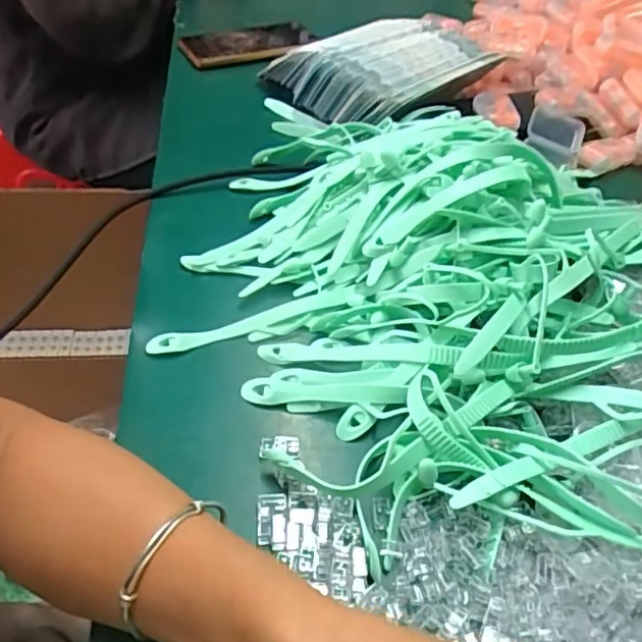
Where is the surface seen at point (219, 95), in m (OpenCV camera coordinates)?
(-0.112, -0.247, 0.676)

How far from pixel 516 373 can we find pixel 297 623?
219 mm

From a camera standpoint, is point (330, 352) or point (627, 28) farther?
point (627, 28)

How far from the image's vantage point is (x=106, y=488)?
0.26m

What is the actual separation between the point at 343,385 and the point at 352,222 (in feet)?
0.46

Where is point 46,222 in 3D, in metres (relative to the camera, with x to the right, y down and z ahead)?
(-0.422, -0.148, 0.920)

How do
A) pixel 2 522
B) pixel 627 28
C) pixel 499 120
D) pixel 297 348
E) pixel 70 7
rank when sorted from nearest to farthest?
pixel 2 522
pixel 297 348
pixel 499 120
pixel 627 28
pixel 70 7

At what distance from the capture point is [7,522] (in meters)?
0.26

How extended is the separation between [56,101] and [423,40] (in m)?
0.62

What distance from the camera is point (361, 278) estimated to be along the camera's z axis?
1.440ft

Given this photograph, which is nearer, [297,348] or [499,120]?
[297,348]

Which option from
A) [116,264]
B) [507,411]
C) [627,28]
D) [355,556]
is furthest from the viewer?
[116,264]

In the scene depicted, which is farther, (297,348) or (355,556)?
(297,348)

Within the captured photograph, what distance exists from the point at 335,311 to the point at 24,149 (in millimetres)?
801

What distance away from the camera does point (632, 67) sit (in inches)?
24.78

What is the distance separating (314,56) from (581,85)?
271mm

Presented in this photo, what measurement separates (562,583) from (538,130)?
453 millimetres

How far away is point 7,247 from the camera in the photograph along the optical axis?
94.5 cm

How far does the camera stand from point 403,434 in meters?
0.34

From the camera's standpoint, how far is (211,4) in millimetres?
947

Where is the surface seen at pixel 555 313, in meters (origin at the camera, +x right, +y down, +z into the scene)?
(0.164, -0.004, 0.419)

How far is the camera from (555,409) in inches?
14.92

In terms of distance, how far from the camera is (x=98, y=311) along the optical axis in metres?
1.08
